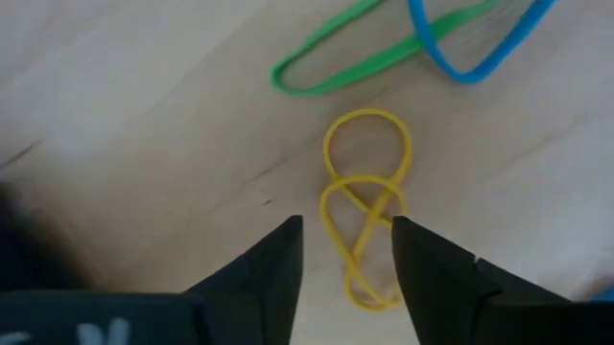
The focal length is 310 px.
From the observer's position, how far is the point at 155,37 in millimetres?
109

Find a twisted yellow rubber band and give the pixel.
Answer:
[363,220]

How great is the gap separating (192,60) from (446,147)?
0.308ft

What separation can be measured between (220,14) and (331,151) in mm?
60

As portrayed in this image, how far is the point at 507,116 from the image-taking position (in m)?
0.100

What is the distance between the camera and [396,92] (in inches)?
4.06

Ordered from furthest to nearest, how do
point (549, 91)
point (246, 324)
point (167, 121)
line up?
point (167, 121), point (549, 91), point (246, 324)

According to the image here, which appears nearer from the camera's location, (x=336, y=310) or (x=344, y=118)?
(x=344, y=118)

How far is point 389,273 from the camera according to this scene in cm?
12.4

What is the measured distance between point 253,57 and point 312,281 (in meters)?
0.091

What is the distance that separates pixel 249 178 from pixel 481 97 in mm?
86

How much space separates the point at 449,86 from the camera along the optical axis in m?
0.100

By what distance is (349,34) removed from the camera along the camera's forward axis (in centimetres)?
10.0

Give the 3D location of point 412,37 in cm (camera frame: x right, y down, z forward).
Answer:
(3.2, -4.3, 9.7)

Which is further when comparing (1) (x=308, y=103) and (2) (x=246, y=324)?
(1) (x=308, y=103)

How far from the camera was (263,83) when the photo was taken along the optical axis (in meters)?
0.108

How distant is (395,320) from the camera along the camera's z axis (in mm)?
131

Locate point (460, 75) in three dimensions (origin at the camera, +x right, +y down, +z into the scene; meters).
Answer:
(0.048, -0.032, 0.098)
